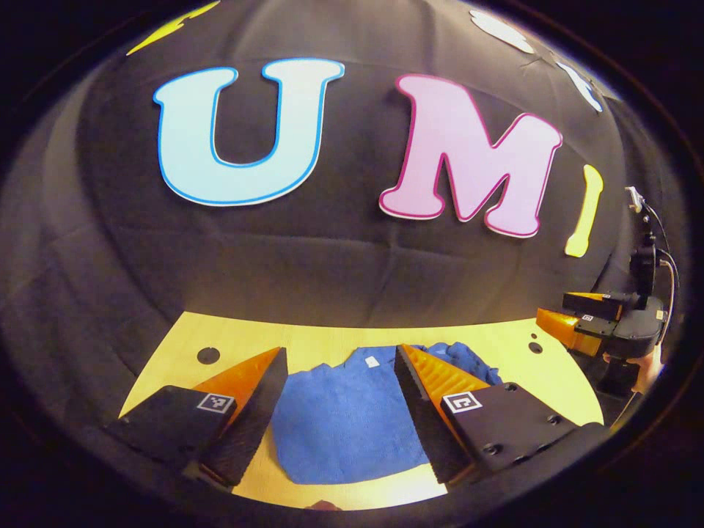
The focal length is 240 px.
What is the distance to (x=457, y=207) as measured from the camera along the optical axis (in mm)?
370

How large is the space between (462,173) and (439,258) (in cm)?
19.1

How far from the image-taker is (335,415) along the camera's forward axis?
30.0cm

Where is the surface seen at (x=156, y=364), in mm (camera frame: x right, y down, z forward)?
(-429, 249, 335)

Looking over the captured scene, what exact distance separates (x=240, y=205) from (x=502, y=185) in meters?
0.468

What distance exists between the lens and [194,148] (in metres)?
0.286

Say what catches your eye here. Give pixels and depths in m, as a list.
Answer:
- booth wall (325,256): 0.430 m
- counter (325,341): 0.495 m

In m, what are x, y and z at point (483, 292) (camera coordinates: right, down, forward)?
(0.320, 0.077, 0.501)

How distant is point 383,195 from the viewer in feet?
1.170

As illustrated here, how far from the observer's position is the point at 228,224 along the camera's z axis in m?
0.378

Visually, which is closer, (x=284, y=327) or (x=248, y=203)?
(x=248, y=203)

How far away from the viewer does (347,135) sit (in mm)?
305

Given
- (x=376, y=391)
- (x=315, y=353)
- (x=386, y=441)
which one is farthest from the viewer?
(x=315, y=353)

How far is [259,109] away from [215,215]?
22.6cm

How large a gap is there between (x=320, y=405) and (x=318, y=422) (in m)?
0.036

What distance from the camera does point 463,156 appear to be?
0.318 m

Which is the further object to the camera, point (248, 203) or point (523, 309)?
point (523, 309)

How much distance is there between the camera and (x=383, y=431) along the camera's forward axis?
28.0 cm
